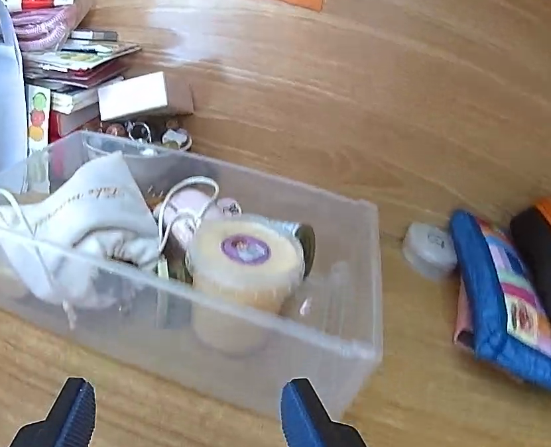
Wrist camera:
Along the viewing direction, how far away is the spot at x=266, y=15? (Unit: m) 0.376 m
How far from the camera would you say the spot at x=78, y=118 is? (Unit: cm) 36.4 cm
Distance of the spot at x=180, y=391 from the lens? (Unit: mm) 218 mm
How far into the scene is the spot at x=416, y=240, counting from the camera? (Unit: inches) 16.2 in
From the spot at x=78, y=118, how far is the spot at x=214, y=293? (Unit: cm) 26.2 cm
